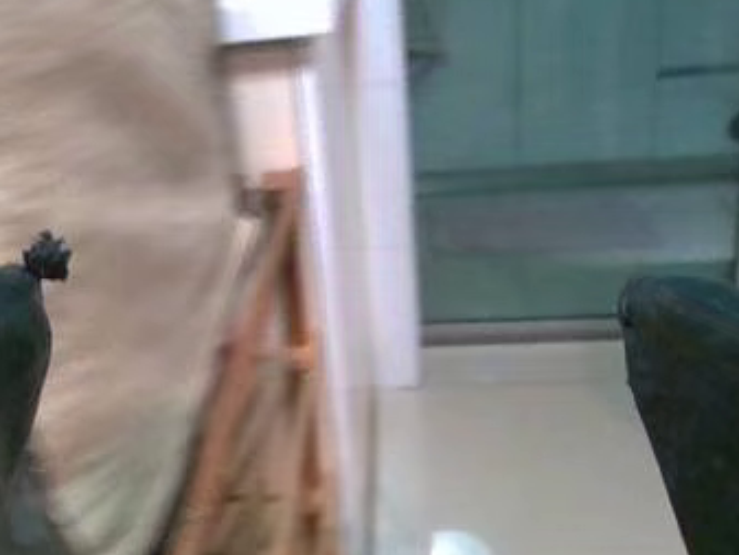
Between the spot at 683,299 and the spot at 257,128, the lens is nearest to the spot at 683,299.
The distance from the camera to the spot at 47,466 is 36.9 cm.
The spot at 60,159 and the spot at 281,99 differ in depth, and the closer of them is the spot at 60,159.
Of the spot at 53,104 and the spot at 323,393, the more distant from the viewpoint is the spot at 323,393.
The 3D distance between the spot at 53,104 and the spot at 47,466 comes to 15.9 cm.
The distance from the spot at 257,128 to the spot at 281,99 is 3.5 cm.
